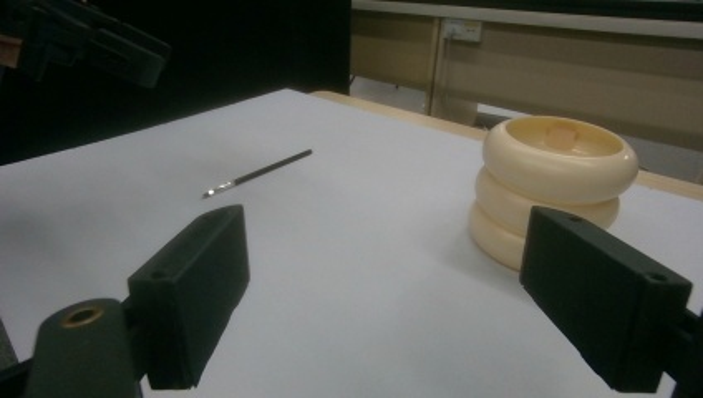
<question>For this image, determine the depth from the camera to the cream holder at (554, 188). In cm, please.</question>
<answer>Approx. 23.2 centimeters</answer>
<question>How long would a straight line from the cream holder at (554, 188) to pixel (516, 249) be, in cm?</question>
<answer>Approx. 5.9 centimeters</answer>
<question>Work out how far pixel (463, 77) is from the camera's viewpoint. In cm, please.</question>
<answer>Approx. 161.9 centimeters</answer>
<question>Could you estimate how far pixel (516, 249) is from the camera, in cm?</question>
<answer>Approx. 27.0 centimeters</answer>
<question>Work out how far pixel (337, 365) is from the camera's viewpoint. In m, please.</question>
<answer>Approx. 0.218 meters</answer>
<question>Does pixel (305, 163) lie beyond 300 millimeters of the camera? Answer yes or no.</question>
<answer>Yes</answer>
